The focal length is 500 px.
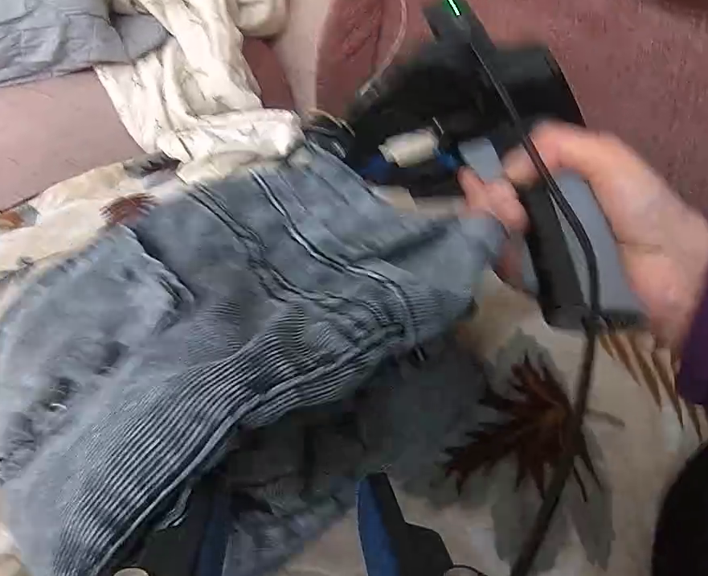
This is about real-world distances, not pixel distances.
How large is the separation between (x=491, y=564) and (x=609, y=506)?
2.62 inches

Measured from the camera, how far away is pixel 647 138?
554 millimetres

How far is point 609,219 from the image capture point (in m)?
0.17

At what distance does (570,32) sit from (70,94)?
2.225 feet

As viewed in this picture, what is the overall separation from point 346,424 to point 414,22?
2.567ft

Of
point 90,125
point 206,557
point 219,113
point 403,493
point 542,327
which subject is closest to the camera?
point 206,557

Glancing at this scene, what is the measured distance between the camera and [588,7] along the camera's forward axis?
54.5 cm

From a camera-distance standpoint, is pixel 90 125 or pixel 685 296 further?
pixel 90 125

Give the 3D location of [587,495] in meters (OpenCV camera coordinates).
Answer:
(0.110, 0.089, 0.193)

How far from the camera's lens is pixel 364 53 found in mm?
834

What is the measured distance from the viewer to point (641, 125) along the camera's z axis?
55.4cm

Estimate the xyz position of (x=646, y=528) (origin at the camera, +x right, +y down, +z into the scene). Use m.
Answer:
(0.138, 0.101, 0.176)

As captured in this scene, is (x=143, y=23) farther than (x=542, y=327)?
Yes

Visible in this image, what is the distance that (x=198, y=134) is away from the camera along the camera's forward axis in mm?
574

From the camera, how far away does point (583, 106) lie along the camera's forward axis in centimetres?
60.9

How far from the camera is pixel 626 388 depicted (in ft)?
0.82

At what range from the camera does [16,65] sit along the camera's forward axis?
0.47 meters

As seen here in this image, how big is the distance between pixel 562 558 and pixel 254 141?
555mm

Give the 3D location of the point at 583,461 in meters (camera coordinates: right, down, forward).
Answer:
(0.113, 0.078, 0.210)

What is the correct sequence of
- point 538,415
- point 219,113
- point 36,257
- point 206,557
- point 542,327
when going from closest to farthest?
point 206,557 → point 538,415 → point 542,327 → point 36,257 → point 219,113

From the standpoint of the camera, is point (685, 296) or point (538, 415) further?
point (538, 415)

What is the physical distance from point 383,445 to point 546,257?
10.8 centimetres

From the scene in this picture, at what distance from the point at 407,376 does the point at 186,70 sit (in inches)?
22.20
